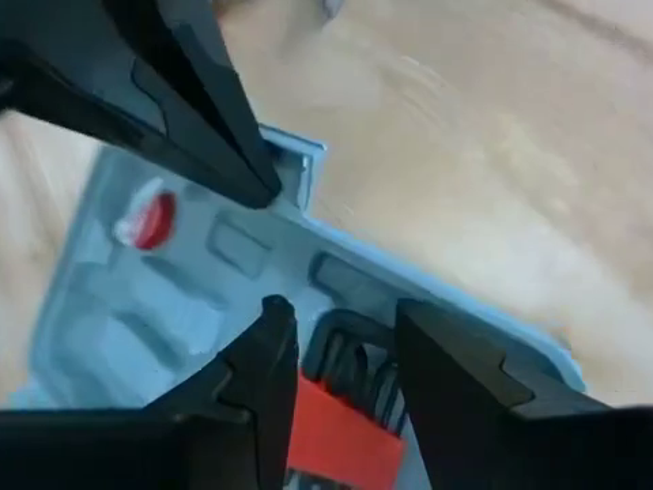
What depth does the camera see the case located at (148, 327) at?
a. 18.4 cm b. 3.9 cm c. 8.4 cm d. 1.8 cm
a.
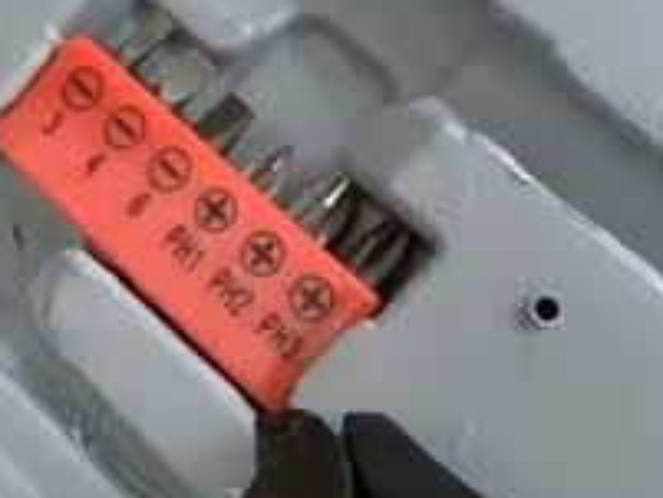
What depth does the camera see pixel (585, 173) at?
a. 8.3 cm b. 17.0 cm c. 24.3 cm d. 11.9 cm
d.
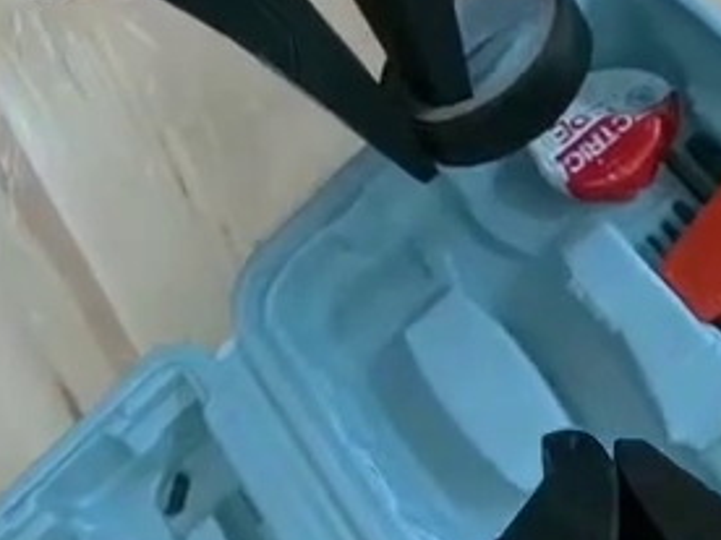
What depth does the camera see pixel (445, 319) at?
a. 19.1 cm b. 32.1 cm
a.
